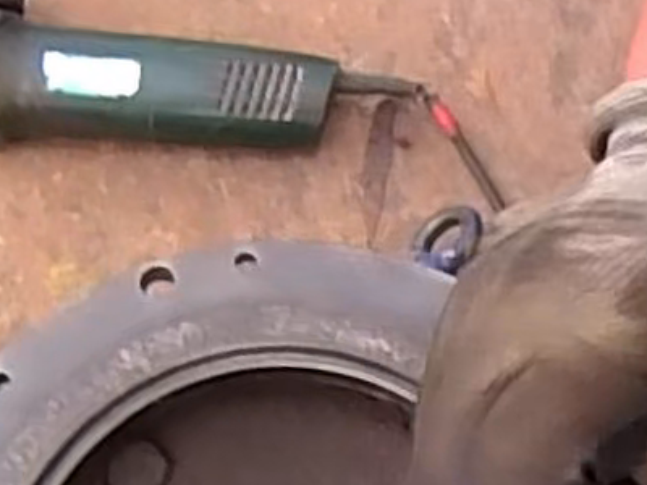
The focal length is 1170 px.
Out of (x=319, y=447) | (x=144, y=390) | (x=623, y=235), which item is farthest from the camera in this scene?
(x=319, y=447)

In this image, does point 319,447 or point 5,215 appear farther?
point 5,215

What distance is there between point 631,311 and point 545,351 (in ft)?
0.066

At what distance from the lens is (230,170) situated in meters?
0.709

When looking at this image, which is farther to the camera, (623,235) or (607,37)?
(607,37)

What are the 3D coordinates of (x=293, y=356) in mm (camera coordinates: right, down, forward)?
(-14, 55, 563)

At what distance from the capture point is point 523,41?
2.445ft

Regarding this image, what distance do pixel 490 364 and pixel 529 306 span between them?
16mm

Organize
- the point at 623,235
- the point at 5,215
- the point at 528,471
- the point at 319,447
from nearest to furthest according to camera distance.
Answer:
the point at 528,471
the point at 623,235
the point at 319,447
the point at 5,215

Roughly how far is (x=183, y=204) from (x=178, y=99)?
0.065 m

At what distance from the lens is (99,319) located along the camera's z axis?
560 millimetres

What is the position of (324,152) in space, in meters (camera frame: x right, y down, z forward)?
(0.000, -0.055, 0.712)

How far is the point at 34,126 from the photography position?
0.672m

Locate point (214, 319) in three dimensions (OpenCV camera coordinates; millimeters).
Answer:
(-53, 37, 562)

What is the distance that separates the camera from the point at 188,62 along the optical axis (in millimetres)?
677

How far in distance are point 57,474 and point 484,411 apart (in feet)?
1.082

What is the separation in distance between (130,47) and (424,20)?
0.194m

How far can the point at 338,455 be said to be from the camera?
61.7 cm

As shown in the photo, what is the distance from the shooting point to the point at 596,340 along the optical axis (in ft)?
0.816

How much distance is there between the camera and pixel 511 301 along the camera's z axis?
0.881 feet

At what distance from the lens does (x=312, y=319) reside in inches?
22.19

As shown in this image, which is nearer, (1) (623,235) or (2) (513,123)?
(1) (623,235)

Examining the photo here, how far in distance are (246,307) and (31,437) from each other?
0.116m
